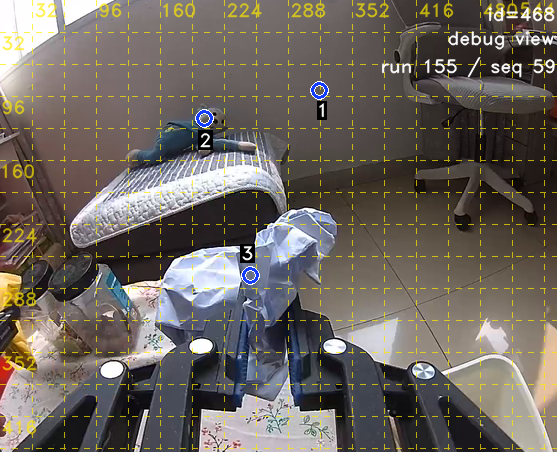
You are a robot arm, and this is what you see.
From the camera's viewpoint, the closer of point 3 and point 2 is point 3.
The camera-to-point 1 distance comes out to 1.086 m.
